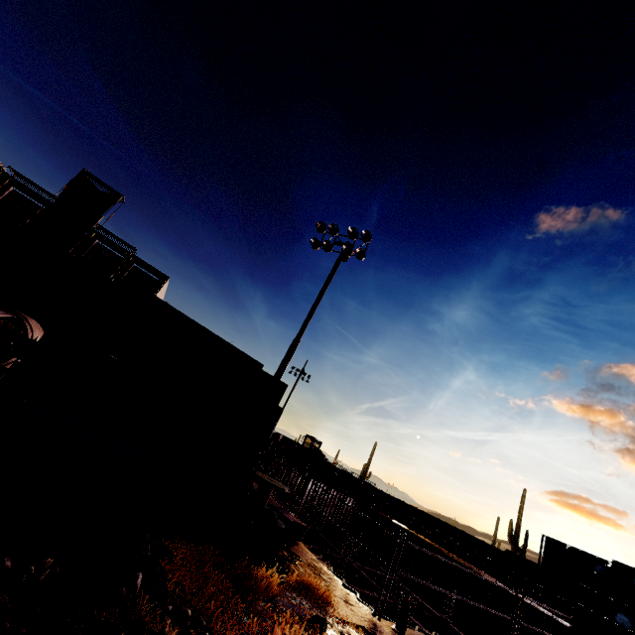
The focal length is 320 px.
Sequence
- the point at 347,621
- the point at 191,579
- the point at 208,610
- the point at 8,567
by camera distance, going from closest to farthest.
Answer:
the point at 8,567
the point at 208,610
the point at 191,579
the point at 347,621

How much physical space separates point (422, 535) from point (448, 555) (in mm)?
5674

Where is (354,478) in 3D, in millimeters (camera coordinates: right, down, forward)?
(4482, 19424, 38250)

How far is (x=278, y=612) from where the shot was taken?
12.6 ft

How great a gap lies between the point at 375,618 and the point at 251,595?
9.66 feet

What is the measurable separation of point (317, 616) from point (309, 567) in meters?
2.64

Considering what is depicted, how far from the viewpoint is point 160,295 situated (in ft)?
126

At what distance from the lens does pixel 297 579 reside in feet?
16.3

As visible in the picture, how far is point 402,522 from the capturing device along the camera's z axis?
35.8 metres

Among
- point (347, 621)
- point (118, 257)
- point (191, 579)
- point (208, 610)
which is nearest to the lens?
point (208, 610)

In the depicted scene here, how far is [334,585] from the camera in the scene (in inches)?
237

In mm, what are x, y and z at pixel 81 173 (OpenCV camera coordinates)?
(-23240, -14237, 31312)

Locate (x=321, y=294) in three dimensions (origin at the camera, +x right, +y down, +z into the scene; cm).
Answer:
(20, -107, 1452)

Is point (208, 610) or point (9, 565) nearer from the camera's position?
point (9, 565)

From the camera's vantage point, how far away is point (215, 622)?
123 inches

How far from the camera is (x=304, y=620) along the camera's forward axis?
399 centimetres

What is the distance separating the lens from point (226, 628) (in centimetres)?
315

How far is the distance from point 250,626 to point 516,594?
7154 mm

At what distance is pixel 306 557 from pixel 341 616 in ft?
7.10

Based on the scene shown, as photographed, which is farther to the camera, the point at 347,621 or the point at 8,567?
the point at 347,621

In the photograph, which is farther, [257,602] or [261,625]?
[257,602]

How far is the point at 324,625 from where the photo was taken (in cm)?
395

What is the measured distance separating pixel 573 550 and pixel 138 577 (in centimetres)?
3819
